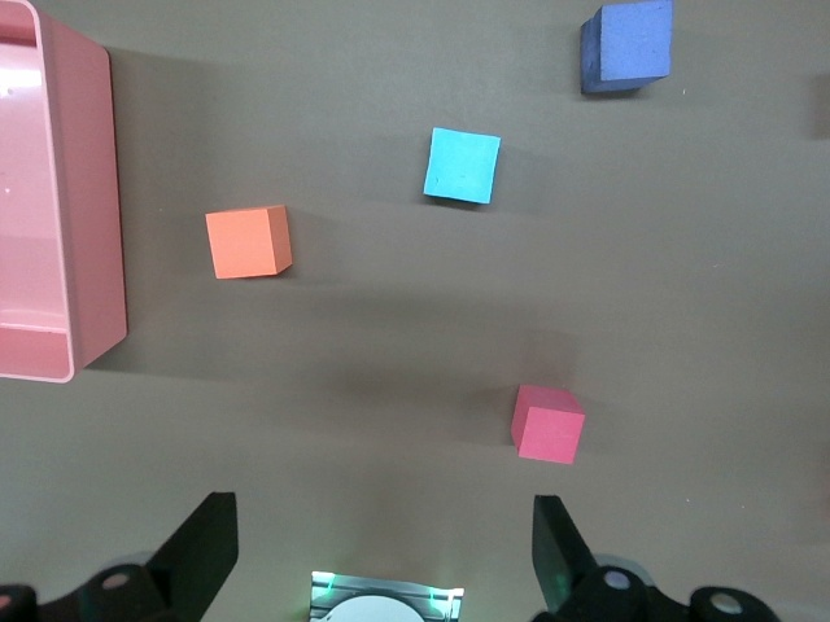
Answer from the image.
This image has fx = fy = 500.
- If the red cube located at 547,423 is to end up where the orange cube located at 247,244 is now, must it go right or left in the camera view?
= left
- To move the orange cube located at 247,244 toward the frame edge it is already nearest, should the wrist yaw right or left?
= right
- Scanning this photo from bottom to top, which of the orange cube located at 247,244 or the red cube located at 547,423 do you reach last?
= the orange cube
